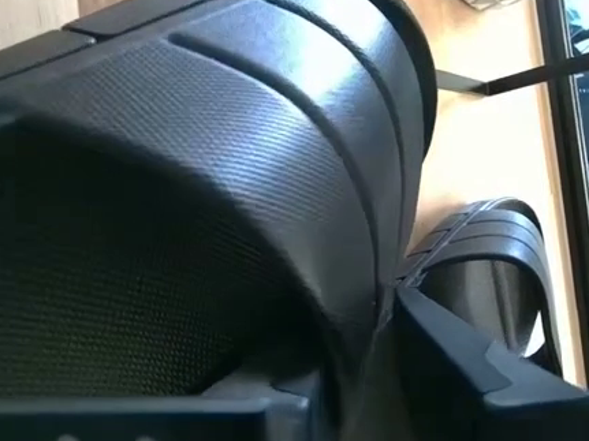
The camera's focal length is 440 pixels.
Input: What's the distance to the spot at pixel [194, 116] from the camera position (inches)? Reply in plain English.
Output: The depth of the spot at pixel [194, 116] is 2.9 inches.
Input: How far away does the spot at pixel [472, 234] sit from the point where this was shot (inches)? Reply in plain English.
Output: The spot at pixel [472, 234] lies at roughly 8.4 inches from the camera.
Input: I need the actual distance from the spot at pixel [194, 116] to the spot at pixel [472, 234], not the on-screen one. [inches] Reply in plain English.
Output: The estimated distance from the spot at pixel [472, 234] to the spot at pixel [194, 116] is 6.9 inches.
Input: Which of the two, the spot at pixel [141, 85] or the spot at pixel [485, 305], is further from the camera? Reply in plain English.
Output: From the camera's viewpoint, the farther of the spot at pixel [141, 85] and the spot at pixel [485, 305] is the spot at pixel [485, 305].
